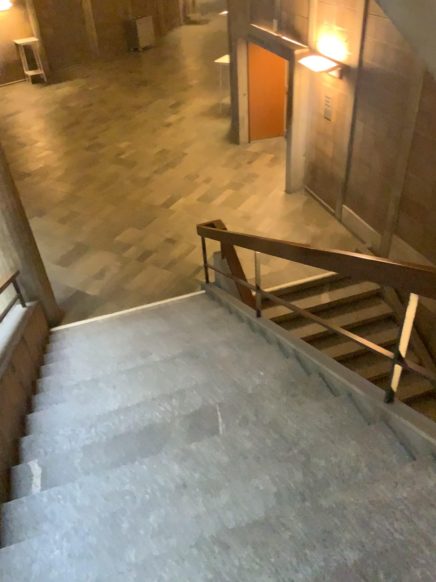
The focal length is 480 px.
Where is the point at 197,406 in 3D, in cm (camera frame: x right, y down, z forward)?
(-12, 78, 308)

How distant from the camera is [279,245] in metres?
3.05

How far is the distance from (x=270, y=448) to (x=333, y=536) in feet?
2.25

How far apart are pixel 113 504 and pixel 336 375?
1467mm

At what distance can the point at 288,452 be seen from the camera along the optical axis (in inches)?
94.7

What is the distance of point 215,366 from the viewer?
372 cm

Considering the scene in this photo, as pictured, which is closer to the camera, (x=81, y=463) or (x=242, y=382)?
(x=81, y=463)

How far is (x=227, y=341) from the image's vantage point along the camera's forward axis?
423 centimetres

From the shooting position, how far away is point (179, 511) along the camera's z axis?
2135 mm

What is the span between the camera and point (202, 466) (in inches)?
96.2

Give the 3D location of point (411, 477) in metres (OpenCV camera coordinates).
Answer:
(0.84, 0.84, 2.09)

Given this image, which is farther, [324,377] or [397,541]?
[324,377]

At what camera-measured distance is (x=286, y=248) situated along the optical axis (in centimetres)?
298

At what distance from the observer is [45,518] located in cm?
225

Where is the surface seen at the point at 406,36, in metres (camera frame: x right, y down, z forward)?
(0.77, -1.01, 1.96)

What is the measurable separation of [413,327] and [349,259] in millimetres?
483

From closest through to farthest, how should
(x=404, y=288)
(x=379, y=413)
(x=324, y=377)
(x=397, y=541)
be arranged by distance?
(x=397, y=541) < (x=404, y=288) < (x=379, y=413) < (x=324, y=377)

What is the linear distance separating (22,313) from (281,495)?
3325 mm

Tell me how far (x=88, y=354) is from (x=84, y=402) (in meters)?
1.10

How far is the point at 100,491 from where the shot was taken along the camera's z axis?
2393 mm

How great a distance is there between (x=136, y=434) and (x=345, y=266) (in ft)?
5.12

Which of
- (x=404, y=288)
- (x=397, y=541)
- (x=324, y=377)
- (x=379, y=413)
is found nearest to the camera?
(x=397, y=541)
